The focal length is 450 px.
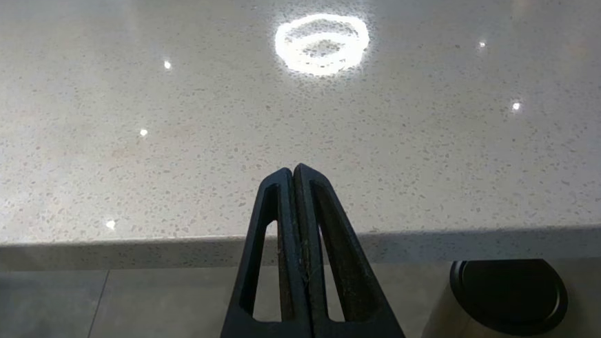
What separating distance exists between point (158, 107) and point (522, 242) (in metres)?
0.327

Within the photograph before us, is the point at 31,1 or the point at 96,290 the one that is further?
the point at 96,290

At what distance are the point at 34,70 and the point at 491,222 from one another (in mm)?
494

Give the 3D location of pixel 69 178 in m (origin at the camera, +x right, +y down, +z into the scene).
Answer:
(-0.194, 0.008, 0.357)

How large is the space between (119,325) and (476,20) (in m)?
1.073

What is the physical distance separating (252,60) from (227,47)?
0.045 meters

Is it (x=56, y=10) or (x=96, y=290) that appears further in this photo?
(x=96, y=290)

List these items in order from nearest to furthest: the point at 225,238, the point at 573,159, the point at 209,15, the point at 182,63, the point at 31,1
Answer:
1. the point at 225,238
2. the point at 573,159
3. the point at 182,63
4. the point at 209,15
5. the point at 31,1

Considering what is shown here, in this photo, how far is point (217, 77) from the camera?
45.5 cm

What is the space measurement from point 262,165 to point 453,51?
0.775 feet

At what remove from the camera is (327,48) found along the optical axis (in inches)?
18.94

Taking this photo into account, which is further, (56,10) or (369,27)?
(56,10)

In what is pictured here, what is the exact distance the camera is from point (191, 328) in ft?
3.636

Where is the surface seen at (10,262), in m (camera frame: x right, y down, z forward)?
(-0.223, 0.072, 0.318)

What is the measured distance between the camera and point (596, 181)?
0.328 metres

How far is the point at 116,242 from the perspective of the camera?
0.306m

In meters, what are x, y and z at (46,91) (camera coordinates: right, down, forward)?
(-0.271, -0.083, 0.457)

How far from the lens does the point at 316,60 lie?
1.525ft

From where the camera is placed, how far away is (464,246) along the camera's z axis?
1.020ft

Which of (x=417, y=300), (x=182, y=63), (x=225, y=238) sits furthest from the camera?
(x=417, y=300)

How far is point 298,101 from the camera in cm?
41.5

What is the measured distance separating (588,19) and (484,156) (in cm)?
24.9

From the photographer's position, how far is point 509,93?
1.333 feet
